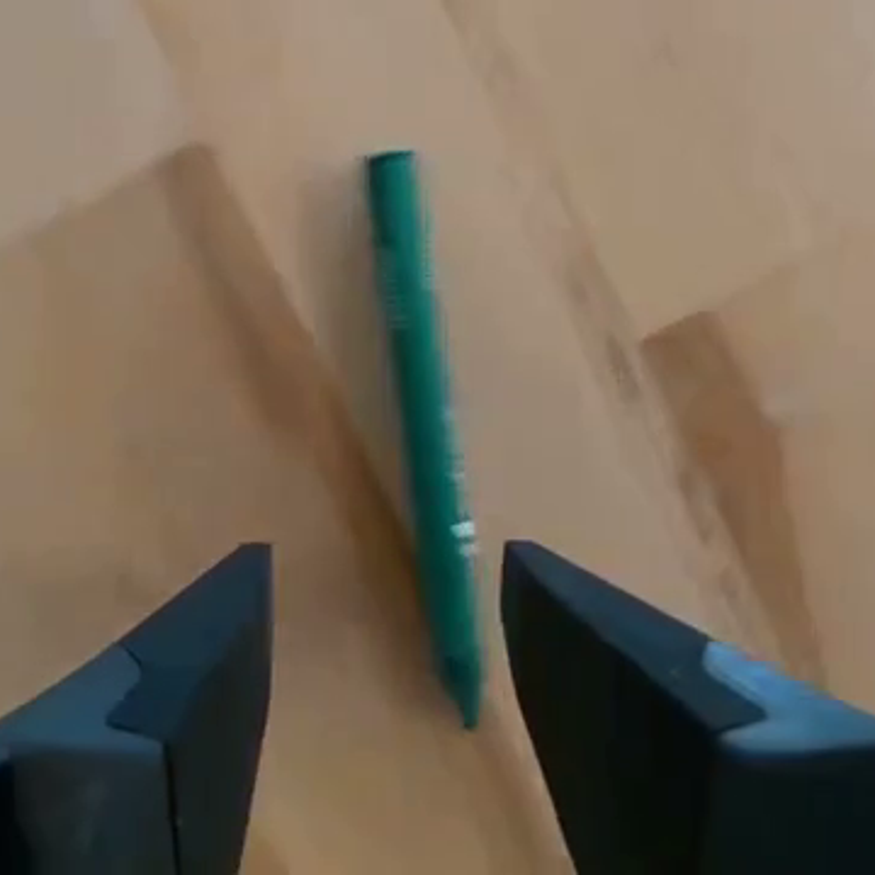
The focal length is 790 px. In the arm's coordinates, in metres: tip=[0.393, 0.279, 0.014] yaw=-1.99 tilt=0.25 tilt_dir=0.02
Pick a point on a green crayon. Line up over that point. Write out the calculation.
Green crayon: at (419, 426)
Spot straight below the gripper: (400, 546)
Offset right in the image ≈ 0.003 m
Offset up in the image ≈ 0.019 m
Image right, in the arm's axes = (cos(yaw), sin(yaw)) = (cos(-1.99), sin(-1.99)) = (-0.407, -0.913)
Image up, in the arm's axes = (-sin(yaw), cos(yaw)) = (0.913, -0.407)
Move = offset right × image right + offset up × image up = 0.003 × (-0.407, -0.913) + 0.019 × (0.913, -0.407) = (0.016, -0.010) m
New position = tip + move = (0.393, 0.279) + (0.016, -0.010) = (0.409, 0.269) m
Length of the move = √(0.016² + (-0.010)²) = 0.019 m
Lined up before the move (within 0.02 m)? 0.019 < 0.02, so yes
